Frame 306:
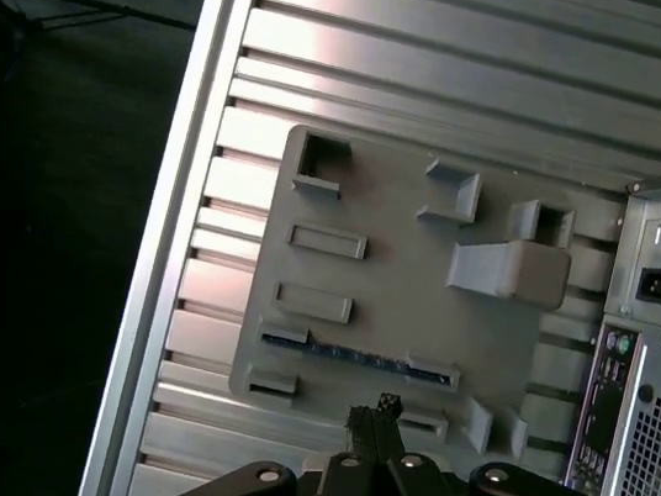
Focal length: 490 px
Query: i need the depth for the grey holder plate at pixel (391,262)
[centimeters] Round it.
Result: ~36 cm
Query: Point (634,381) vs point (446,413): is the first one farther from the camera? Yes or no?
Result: No
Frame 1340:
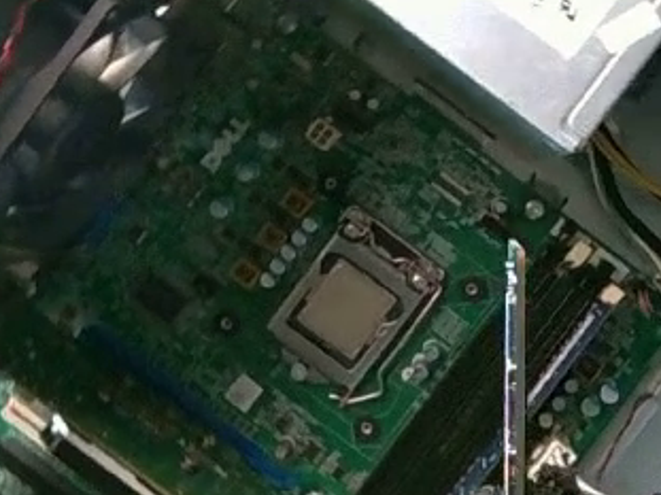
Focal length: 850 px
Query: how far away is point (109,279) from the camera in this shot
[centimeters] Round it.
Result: ~38 cm
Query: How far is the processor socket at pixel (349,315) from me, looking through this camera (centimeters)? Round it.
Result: ~36 cm
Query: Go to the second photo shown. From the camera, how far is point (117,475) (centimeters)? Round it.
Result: ~31 cm
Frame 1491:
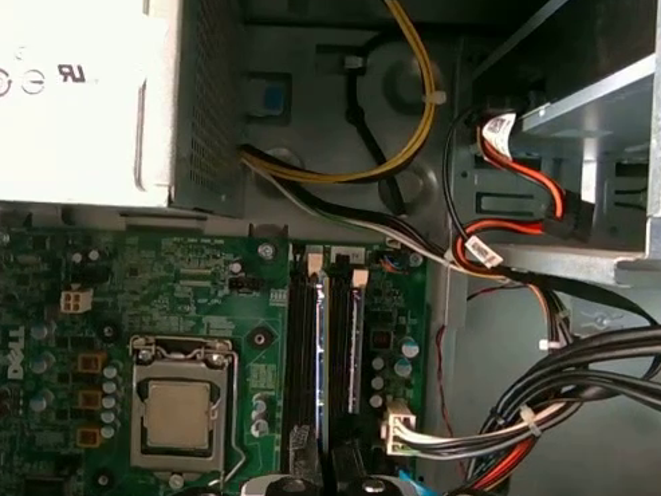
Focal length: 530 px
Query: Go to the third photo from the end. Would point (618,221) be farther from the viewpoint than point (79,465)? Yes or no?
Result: No
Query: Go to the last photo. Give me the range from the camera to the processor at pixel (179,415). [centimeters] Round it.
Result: ~25 cm
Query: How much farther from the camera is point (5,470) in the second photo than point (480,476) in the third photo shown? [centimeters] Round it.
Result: 18 cm
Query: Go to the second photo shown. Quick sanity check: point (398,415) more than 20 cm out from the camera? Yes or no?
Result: Yes
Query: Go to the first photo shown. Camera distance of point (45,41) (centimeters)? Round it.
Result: ~122 cm
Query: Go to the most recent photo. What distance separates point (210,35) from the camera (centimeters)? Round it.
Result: ~15 cm
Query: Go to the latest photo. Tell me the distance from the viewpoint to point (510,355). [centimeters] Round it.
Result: ~28 cm
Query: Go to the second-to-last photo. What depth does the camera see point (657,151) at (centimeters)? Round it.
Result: ~35 cm
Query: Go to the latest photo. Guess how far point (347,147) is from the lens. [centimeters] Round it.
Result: ~27 cm
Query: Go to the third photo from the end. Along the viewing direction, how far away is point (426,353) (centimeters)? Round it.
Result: ~37 cm
